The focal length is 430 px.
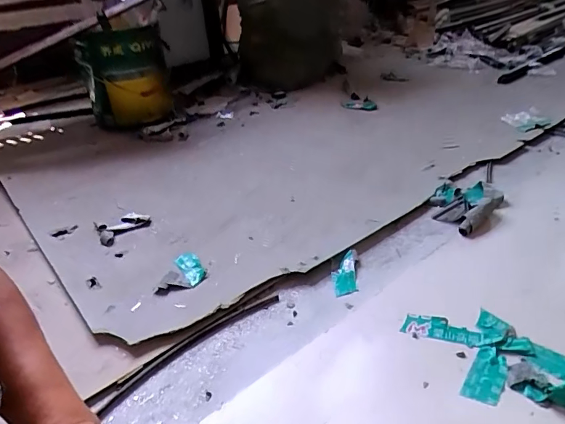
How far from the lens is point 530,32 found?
2.168 m

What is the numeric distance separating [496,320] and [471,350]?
72 mm

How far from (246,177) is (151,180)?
253 mm

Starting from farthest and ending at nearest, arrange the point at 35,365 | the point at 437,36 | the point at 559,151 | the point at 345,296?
the point at 437,36 → the point at 559,151 → the point at 345,296 → the point at 35,365

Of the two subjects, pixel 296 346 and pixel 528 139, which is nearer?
pixel 296 346

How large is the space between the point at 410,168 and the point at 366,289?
45.1 cm

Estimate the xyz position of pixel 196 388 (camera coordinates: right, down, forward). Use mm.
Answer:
(-115, 237, 583)

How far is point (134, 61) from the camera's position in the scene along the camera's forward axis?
4.584 ft

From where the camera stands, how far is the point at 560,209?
868 millimetres

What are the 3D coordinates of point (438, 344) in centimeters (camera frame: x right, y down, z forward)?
(22.0, 18.6, 60.7)

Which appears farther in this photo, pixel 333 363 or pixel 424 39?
pixel 424 39

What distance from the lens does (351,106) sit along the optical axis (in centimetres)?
161.7

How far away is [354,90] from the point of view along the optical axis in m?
1.728

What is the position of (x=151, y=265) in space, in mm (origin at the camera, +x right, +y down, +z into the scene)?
(-241, 98, 800)

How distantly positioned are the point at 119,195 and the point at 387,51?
2037 millimetres

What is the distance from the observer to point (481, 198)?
91.9 centimetres

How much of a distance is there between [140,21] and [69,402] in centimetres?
135.9

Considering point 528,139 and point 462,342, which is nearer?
point 462,342

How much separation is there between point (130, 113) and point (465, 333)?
125.8 cm

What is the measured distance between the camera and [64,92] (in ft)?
6.985

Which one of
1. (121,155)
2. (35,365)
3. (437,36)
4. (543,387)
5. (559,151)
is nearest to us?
(35,365)

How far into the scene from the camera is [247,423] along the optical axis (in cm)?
53.1

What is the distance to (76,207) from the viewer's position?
104.0 cm
